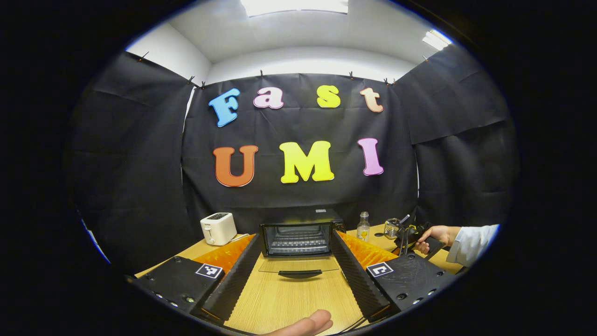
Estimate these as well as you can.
Query: Estimate the distance that separates point <339, 68> and point <346, 183>. (Unit: inches) Answer in a sentence.
Result: Point <339, 68> and point <346, 183> sit about 44.1 in from each other.
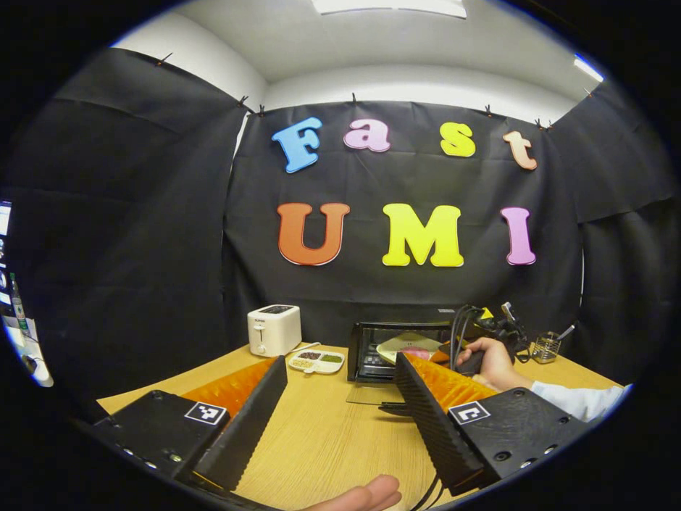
Query: Estimate the distance that separates point <160, 170> and point <373, 365>. (Unit: inches) Answer in a sentence.
Result: Point <160, 170> and point <373, 365> sit about 39.6 in from each other.
